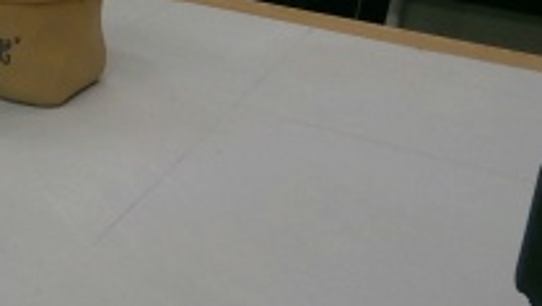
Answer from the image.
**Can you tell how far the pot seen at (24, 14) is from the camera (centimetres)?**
26.5 centimetres

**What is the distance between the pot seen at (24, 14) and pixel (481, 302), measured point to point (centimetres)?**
23.6 centimetres

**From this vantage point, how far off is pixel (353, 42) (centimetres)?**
41.9 centimetres

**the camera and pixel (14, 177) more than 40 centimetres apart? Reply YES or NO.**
NO

